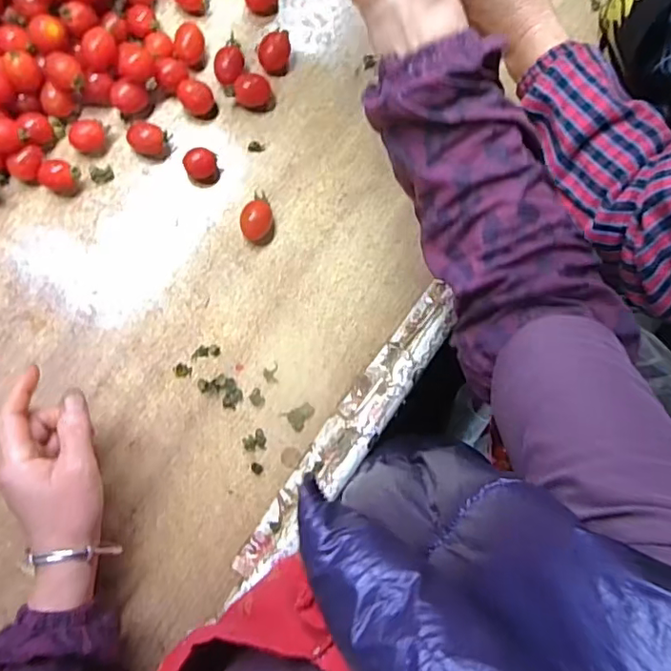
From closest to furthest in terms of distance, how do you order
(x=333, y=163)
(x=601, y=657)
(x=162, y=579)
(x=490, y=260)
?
(x=601, y=657)
(x=490, y=260)
(x=162, y=579)
(x=333, y=163)

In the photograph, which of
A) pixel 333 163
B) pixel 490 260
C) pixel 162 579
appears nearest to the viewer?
pixel 490 260

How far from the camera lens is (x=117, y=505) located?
47.7 cm

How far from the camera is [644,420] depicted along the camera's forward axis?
26.5 centimetres

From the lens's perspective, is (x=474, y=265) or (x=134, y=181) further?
(x=134, y=181)

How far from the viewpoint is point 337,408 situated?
50.2 cm

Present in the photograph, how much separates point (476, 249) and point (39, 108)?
1.282 feet

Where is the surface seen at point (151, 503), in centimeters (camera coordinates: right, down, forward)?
(-15.8, 14.4, 47.6)

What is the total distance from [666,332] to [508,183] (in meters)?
1.29

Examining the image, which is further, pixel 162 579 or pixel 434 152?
pixel 162 579

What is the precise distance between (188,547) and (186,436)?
3.74 inches

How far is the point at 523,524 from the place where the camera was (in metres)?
0.23

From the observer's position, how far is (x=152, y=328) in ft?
1.61

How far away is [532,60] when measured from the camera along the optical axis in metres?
0.42

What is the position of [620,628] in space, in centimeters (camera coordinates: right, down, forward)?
(9.4, 9.7, 18.4)

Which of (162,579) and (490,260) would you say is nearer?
(490,260)

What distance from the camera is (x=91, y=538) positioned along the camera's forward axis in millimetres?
399

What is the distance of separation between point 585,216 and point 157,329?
1.173 feet

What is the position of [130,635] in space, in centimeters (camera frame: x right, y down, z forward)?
(-17.3, 25.2, 46.7)

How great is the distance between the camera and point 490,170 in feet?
1.10

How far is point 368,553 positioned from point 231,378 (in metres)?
0.31

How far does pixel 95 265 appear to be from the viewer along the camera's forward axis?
1.606 ft

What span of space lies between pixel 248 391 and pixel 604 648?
35.5cm
